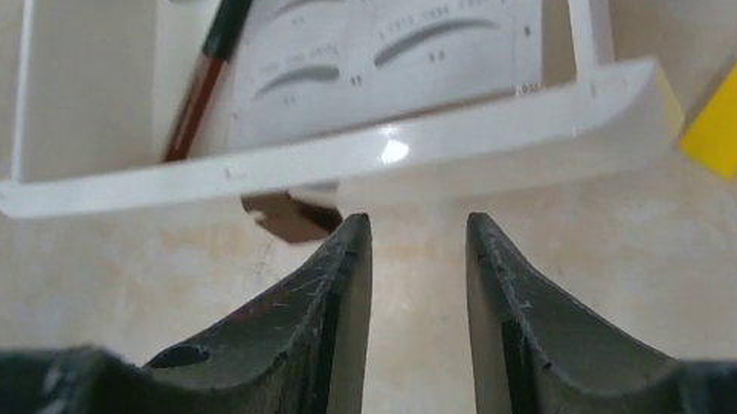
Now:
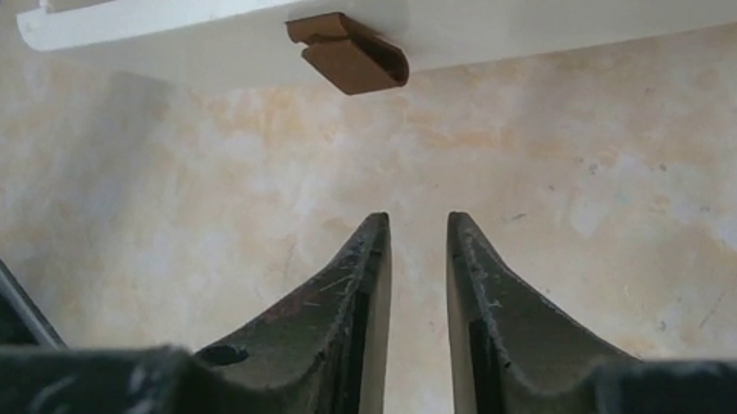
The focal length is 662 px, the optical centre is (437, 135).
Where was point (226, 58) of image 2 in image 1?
[185, 215]
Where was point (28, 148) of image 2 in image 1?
out of view
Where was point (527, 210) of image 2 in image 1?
[450, 312]
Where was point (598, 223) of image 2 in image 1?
hidden
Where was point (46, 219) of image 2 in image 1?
out of view
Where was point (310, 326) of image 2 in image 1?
on the gripper
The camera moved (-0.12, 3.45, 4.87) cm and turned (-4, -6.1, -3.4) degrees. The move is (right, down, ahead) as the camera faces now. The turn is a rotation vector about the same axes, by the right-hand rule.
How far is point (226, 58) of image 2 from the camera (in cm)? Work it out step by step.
Match in image 1: (185, 215)
Lens distortion: small
Without the rotation = (185, 215) rotated by (4, 6.1, 3.4) degrees = (261, 154)
Shift in y = 154 - 58 = 96 px
Pixels from centre = 154 - 135 = 19 px
Depth = (focal length * move down - pixels from centre * move ahead) / shift = (662 * 3.45 - 19 * 4.87) / 96 = (2283.9 - 92.53) / 96 = 2191.37 / 96 = 22.8 cm
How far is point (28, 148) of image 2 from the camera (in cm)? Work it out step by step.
Match in image 1: out of view, so can't triangulate
Depth by eye ~ 50.1 cm
